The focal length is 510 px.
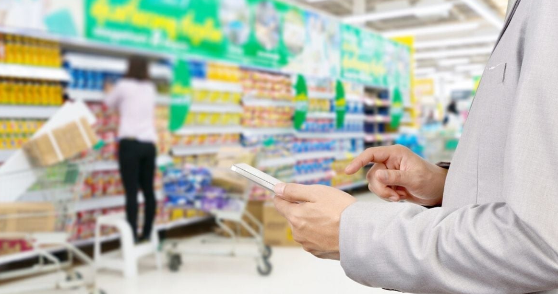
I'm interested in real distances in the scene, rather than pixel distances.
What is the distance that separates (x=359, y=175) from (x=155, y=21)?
214 inches

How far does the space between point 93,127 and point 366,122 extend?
21.2 feet

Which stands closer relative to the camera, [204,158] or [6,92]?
[6,92]

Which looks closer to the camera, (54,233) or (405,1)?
(54,233)

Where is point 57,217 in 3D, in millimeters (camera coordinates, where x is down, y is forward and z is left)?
(471, 3376, 1480)

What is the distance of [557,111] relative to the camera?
0.65 metres

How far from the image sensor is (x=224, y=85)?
5.87 metres

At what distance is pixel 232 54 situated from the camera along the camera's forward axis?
236 inches

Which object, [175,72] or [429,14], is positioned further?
[429,14]

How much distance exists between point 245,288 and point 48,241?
4.62 feet

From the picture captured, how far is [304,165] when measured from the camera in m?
7.60

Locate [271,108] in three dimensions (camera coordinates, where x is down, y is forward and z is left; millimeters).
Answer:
(-520, 6794, 96)

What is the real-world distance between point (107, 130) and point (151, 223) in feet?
3.27

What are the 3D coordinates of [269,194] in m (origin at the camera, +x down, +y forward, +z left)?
(0.50, 5.37, 0.10)

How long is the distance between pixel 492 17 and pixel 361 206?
1183 centimetres

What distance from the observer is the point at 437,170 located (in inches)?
46.2

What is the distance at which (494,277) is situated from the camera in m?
0.69

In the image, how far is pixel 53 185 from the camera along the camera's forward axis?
3.39 m

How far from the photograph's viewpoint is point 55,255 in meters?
4.43

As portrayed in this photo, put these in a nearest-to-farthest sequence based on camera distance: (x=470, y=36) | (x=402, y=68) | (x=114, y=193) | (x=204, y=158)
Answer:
(x=114, y=193) → (x=204, y=158) → (x=402, y=68) → (x=470, y=36)

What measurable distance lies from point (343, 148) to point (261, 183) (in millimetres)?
7928

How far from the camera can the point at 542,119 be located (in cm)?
66

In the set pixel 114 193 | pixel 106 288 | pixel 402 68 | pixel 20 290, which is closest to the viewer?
pixel 20 290
